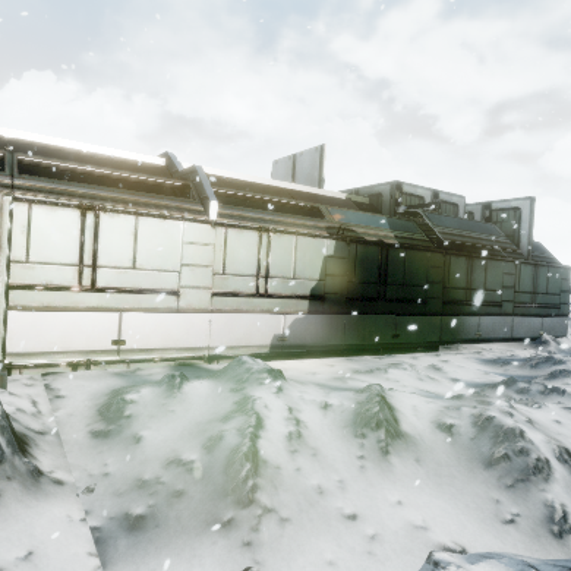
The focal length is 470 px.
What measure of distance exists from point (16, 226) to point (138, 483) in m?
4.74

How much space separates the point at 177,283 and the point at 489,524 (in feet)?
20.5

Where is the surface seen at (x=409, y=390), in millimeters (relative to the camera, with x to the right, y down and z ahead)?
(2226, 1902, 8672)

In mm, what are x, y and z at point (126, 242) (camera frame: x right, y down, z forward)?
(-2891, -782, 8325)

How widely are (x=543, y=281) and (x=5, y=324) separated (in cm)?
1624

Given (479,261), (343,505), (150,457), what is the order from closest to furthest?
1. (343,505)
2. (150,457)
3. (479,261)

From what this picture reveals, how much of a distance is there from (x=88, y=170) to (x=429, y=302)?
9311 millimetres

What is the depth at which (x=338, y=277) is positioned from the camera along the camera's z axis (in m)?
11.3

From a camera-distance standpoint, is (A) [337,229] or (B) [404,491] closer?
(B) [404,491]

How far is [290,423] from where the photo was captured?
20.0 feet

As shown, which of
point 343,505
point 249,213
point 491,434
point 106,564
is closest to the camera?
point 106,564

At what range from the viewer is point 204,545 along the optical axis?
4291 mm

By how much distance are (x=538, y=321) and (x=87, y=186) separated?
587 inches

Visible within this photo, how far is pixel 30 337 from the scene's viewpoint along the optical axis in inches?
295

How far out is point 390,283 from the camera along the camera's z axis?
12278 mm

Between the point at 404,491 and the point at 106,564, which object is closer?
the point at 106,564

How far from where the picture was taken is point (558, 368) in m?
11.3

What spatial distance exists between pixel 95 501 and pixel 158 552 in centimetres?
101

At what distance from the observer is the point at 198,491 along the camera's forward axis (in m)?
4.86

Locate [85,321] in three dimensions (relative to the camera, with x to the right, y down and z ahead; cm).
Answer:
(-349, 63, 798)

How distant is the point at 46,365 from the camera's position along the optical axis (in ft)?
25.1

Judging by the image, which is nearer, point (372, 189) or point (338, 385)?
point (338, 385)

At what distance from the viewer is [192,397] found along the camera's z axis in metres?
6.60
